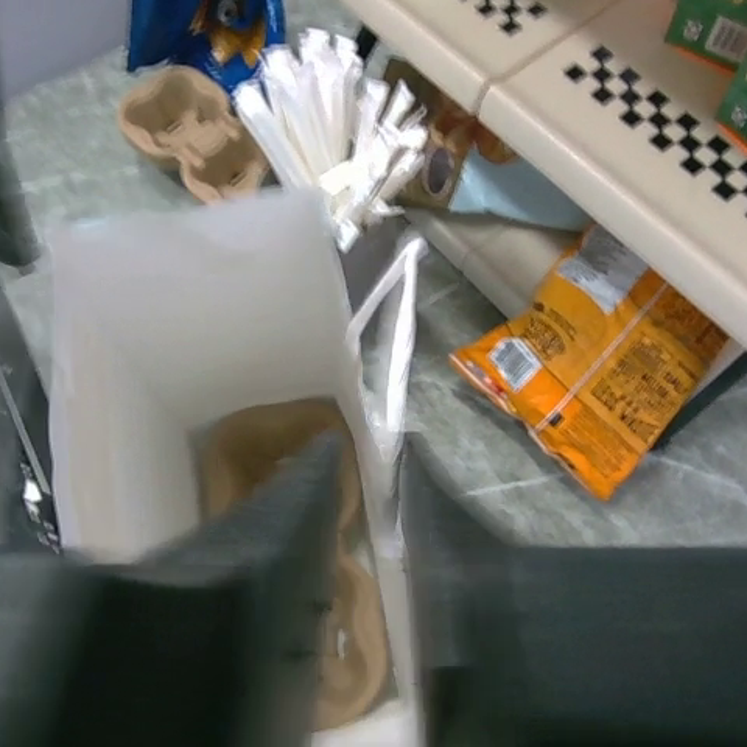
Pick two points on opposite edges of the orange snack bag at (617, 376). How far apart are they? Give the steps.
Real size ≈ 14.7 cm
Endpoints: (533, 302), (669, 422)
Apparent size = √((669 − 533)² + (422 − 302)²) = 181 px
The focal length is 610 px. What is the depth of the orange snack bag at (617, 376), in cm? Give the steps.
Depth = focal length × real size / apparent size = 610 × 14.7 / 181 = 49.5 cm
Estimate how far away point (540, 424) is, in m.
0.493
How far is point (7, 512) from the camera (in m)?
0.539
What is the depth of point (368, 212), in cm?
40.2
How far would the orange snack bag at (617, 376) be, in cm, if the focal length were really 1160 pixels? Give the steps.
Depth = focal length × real size / apparent size = 1160 × 14.7 / 181 = 94.2 cm
